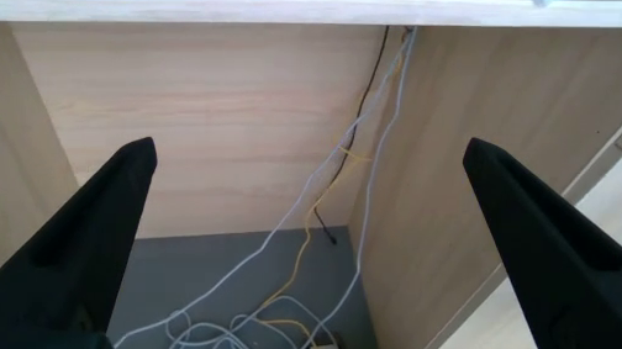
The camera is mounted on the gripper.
closest to lens, point [301, 94] or point [174, 201]:
point [301, 94]
point [272, 285] range from camera (cm):
110.9
point [418, 301] z distance from camera (cm):
83.9
depth reading for point [288, 316] (cm):
107.0
farther from viewpoint point [212, 241] vs point [591, 68]:
point [212, 241]
